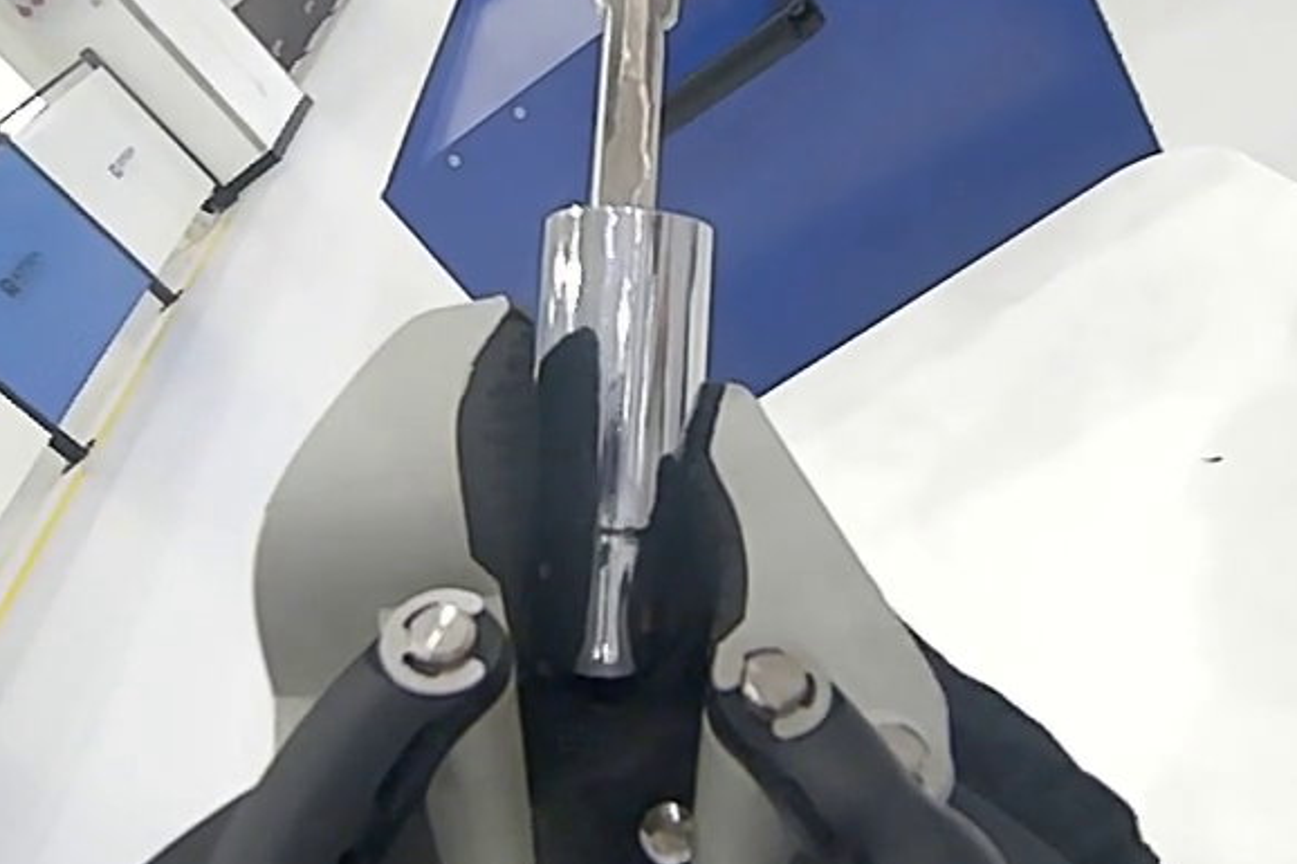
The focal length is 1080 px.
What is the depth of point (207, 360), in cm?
423.4
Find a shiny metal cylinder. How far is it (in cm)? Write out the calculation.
Location: (624, 274)
Edges: (609, 675), (628, 206)
Apparent span = sqrt((628 - 609)^2 + (675 - 206)^2) = 469 px
Physical span ≈ 5.2 cm
Distance from the camera = focal length * physical span / apparent span = 1080 * 5.2 / 469 = 12.0 cm
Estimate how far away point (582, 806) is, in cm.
10.9
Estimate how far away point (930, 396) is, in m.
0.562
